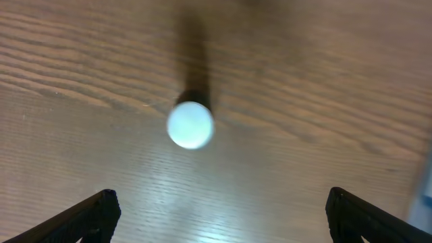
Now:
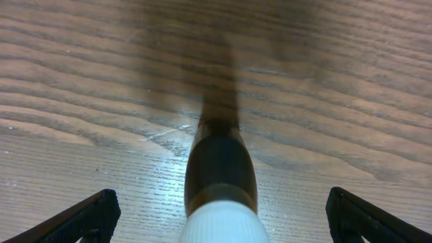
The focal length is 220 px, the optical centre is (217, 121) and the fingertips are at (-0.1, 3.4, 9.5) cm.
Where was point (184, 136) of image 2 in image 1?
[173, 104]
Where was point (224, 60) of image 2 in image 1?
[201, 57]
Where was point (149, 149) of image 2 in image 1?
[149, 112]
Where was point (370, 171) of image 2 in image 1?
[296, 134]
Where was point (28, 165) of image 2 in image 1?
[64, 119]
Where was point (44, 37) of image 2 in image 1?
[89, 36]
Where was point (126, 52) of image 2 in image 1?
[140, 48]
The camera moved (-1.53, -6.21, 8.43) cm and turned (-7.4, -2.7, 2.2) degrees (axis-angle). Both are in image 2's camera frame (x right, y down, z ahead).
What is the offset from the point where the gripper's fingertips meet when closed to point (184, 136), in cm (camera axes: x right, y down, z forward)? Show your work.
Match in image 1: (173, 104)
Lens distortion: small
With the camera's turn undone = (173, 104) rotated by (7.4, 2.7, -2.2) degrees = (182, 77)
Shift in y = 77 - 136 = -59 px
Pixels from centre = 77 - 121 = -44 px
Depth = (focal length × move down - pixels from centre × move ahead) / shift = (220 × (-6.21) - (-44) × 8.43) / (-59) = (-1366.2 - (-370.92)) / (-59) = -995.28 / (-59) = 16.9 cm
Right of the camera = (x - centre x) × depth / focal length = (184 - 217) × 16.9 / 220 = -2.5 cm
Down from the camera = (y - centre y) × depth / focal length = (136 - 121) × 16.9 / 220 = 1.2 cm
From the fingertips = (right, down, depth) - fingertips = (-2.5, 1.2, 16.9) - (-0.1, 3.4, 9.5) = (-2.4, -2.2, 7.4) cm
If I closed now, would that point be between the fingertips? no
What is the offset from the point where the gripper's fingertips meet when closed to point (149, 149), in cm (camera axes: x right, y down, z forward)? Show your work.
Match in image 1: (149, 112)
Lens distortion: small
With the camera's turn undone = (149, 112) rotated by (7.4, 2.7, -2.2) degrees = (159, 86)
Shift in y = 86 - 149 = -63 px
Pixels from centre = 86 - 121 = -35 px
Depth = (focal length × move down - pixels from centre × move ahead) / shift = (220 × (-6.21) - (-35) × 8.43) / (-63) = (-1366.2 - (-295.05)) / (-63) = -1071.15 / (-63) = 17.0 cm
Right of the camera = (x - centre x) × depth / focal length = (149 - 217) × 17.0 / 220 = -5.3 cm
Down from the camera = (y - centre y) × depth / focal length = (149 - 121) × 17.0 / 220 = 2.2 cm
From the fingertips = (right, down, depth) - fingertips = (-5.3, 2.2, 17.0) - (-0.1, 3.4, 9.5) = (-5.2, -1.2, 7.5) cm
If I closed now, would that point be between the fingertips? no
